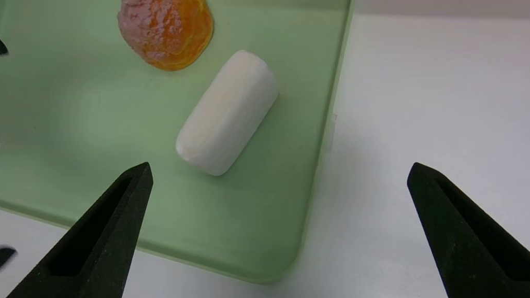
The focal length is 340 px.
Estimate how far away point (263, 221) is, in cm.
26.7
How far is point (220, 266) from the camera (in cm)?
27.1
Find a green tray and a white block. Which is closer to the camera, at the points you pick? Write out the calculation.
Green tray: at (75, 114), depth ≈ 32.9 cm
White block: at (220, 126), depth ≈ 22.3 cm
Compare the depths: 22.3 < 32.9
Answer: white block
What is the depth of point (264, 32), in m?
0.285
